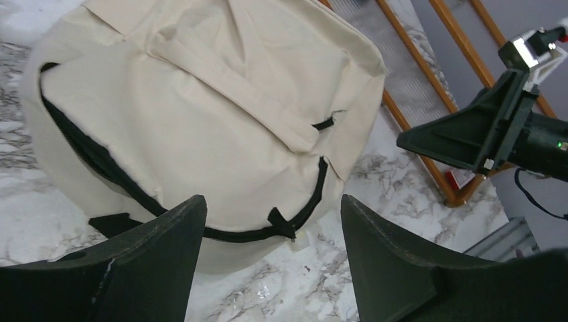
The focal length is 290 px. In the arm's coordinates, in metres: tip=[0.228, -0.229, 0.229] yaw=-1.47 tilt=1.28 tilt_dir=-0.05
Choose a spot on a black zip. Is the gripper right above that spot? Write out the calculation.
Black zip: pixel (89, 150)
Spot straight below the gripper: (193, 243)
Gap right in the picture ≈ -0.099 m
Gap up in the picture ≈ 0.046 m
Picture right, in the arm's axes = (cos(yaw), sin(yaw)) = (cos(-1.47), sin(-1.47)) = (0.101, -0.995)
Picture up, in the arm's axes = (-sin(yaw), cos(yaw)) = (0.995, 0.101)
Move = gap right × picture right + gap up × picture up = -0.099 × (0.101, -0.995) + 0.046 × (0.995, 0.101) = (0.036, 0.103) m
Target = tip + move = (0.228, -0.229) + (0.036, 0.103) = (0.264, -0.126) m
Distance to move = √(0.036² + 0.103²) = 0.109 m
Lined up (within 0.02 m)? 0.109 ≥ 0.02, so no
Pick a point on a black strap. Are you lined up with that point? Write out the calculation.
Black strap: pixel (282, 226)
Spot straight below the gripper: (193, 243)
Gap right in the picture ≈ 0.039 m
Gap up in the picture ≈ 0.000 m
Picture right, in the arm's axes = (cos(yaw), sin(yaw)) = (cos(-1.47), sin(-1.47)) = (0.101, -0.995)
Picture up, in the arm's axes = (-sin(yaw), cos(yaw)) = (0.995, 0.101)
Move = gap right × picture right + gap up × picture up = 0.039 × (0.101, -0.995) + 0.000 × (0.995, 0.101) = (0.004, -0.039) m
Target = tip + move = (0.228, -0.229) + (0.004, -0.039) = (0.232, -0.268) m
Distance to move = √(0.004² + (-0.039)²) = 0.039 m
Lined up (within 0.02 m)? 0.039 ≥ 0.02, so no
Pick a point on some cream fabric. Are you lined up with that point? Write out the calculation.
Cream fabric: pixel (195, 83)
Spot straight below the gripper: (193, 243)
Gap right in the picture ≈ -0.029 m
Gap up in the picture ≈ 0.154 m
Picture right, in the arm's axes = (cos(yaw), sin(yaw)) = (cos(-1.47), sin(-1.47)) = (0.101, -0.995)
Picture up, in the arm's axes = (-sin(yaw), cos(yaw)) = (0.995, 0.101)
Move = gap right × picture right + gap up × picture up = -0.029 × (0.101, -0.995) + 0.154 × (0.995, 0.101) = (0.150, 0.044) m
Target = tip + move = (0.228, -0.229) + (0.150, 0.044) = (0.378, -0.185) m
Distance to move = √(0.150² + 0.044²) = 0.156 m
Lined up (within 0.02 m)? 0.156 ≥ 0.02, so no
